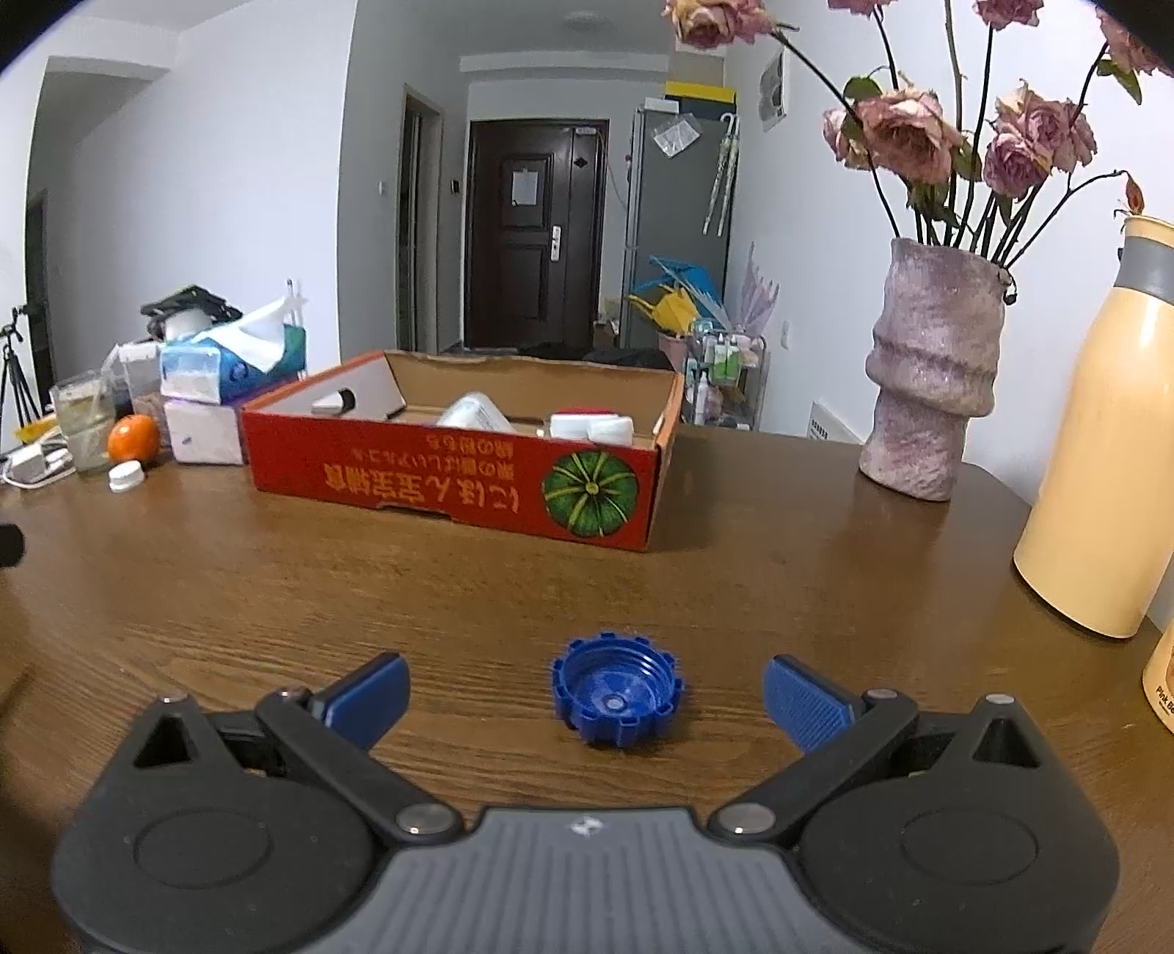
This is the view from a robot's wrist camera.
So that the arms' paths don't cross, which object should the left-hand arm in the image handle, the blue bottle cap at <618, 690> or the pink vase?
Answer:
the blue bottle cap
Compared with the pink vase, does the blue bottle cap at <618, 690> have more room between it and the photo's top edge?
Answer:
yes
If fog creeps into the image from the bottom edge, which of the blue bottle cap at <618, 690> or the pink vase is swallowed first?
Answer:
the blue bottle cap
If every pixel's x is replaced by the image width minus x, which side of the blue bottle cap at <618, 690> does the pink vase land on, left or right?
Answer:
left
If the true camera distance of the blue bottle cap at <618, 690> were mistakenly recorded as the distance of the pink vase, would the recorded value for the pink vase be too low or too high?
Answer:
too low
